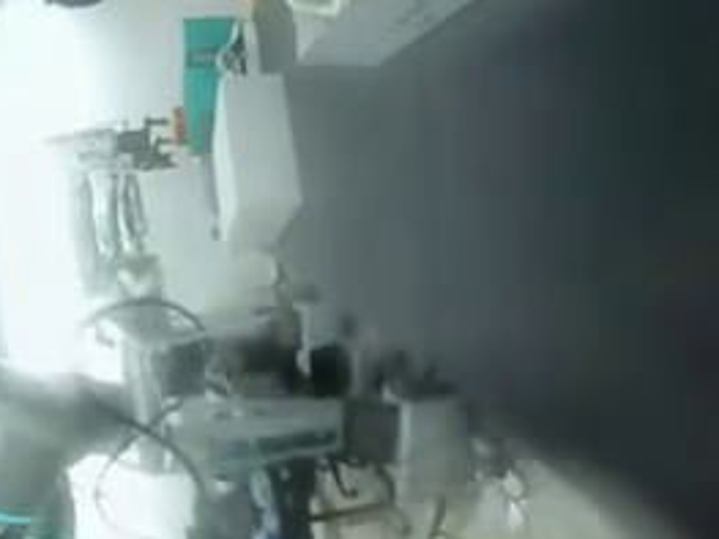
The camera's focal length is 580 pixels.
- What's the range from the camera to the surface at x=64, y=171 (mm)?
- Looks like 1527 millimeters.
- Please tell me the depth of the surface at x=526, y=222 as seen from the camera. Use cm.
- About 46 centimeters.
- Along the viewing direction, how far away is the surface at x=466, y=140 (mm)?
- It's 535 millimeters away.
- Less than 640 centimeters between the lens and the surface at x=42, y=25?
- yes
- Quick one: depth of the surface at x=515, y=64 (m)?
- Estimated at 0.44 meters.
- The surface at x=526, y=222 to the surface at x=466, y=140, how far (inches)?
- Estimated: 5 inches.
